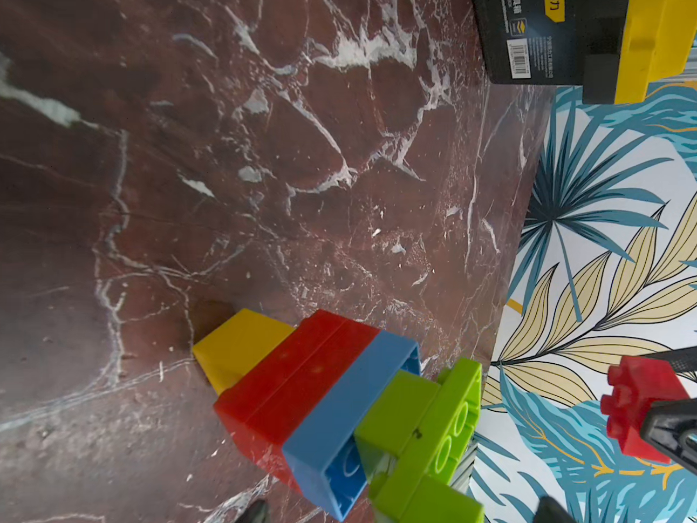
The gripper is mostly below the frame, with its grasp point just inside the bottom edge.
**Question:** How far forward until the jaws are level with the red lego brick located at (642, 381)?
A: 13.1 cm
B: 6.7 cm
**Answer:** B

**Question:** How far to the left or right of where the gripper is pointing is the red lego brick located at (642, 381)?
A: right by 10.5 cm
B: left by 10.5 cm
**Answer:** A

